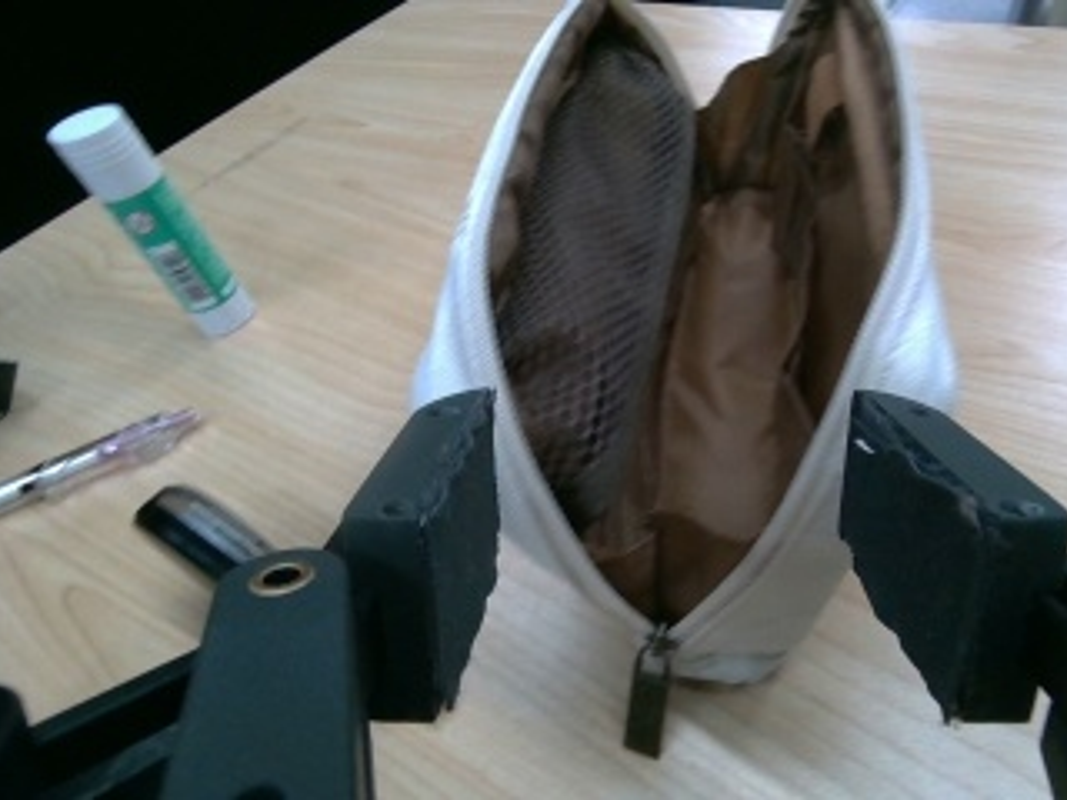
Q1. Which thirds line would the pencil case at pixel (698, 358) have to cross the centre of the frame to reach: left or right?
A1. left

Q2. Which way should the pencil case at pixel (698, 358) be pushed to move it toward the nearest side edge of the photo, left or right?
A2. right

